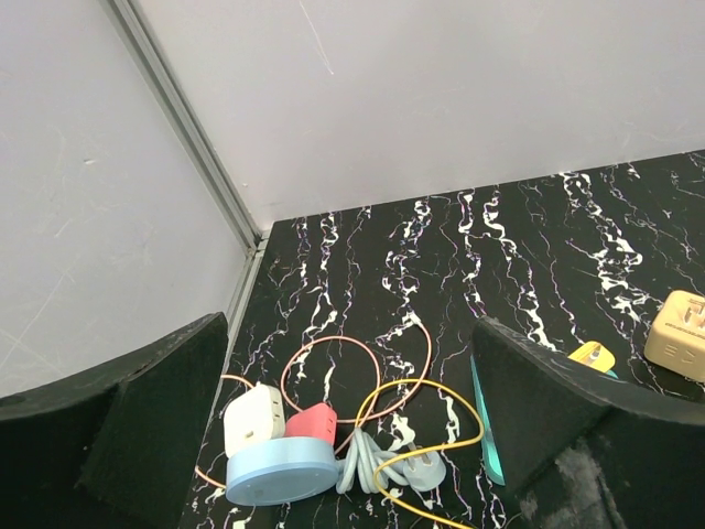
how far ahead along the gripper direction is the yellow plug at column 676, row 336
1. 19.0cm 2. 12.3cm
2. 12.3cm
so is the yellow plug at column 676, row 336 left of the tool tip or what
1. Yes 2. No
2. No
